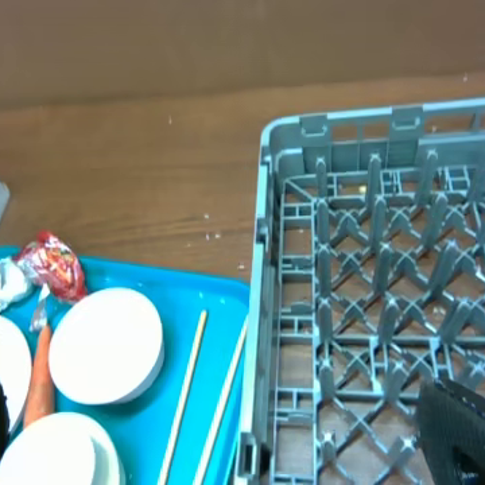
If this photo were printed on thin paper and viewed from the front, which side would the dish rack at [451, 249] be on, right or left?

right

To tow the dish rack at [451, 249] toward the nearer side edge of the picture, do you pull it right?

yes

